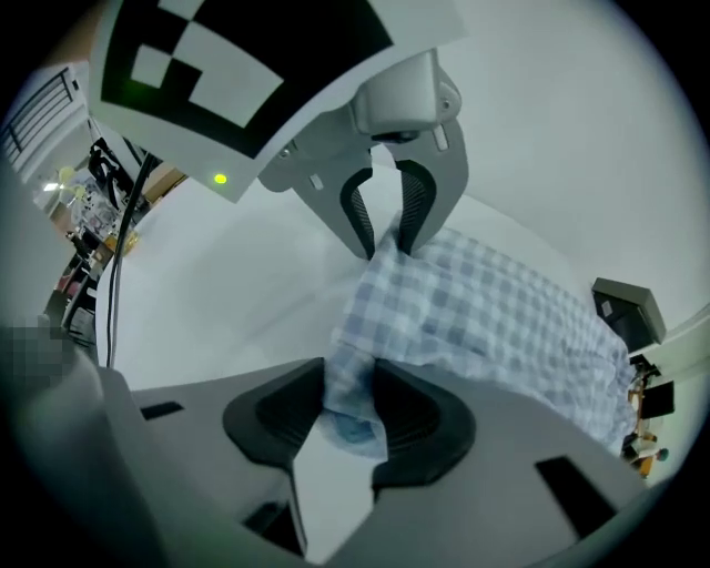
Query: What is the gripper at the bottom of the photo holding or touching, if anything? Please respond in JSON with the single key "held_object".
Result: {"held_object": "checked fabric"}
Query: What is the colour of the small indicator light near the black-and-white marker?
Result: The small indicator light is yellow-green.
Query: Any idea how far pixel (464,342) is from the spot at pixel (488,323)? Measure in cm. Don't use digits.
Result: Three centimetres
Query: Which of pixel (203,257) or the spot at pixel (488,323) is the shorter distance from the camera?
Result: The spot at pixel (488,323)
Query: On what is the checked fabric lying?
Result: On a white table
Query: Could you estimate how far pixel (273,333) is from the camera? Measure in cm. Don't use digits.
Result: Twelve centimetres
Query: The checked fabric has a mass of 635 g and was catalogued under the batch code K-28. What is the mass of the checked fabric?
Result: The mass of the checked fabric is 635 g.
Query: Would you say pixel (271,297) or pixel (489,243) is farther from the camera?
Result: Pixel (489,243)
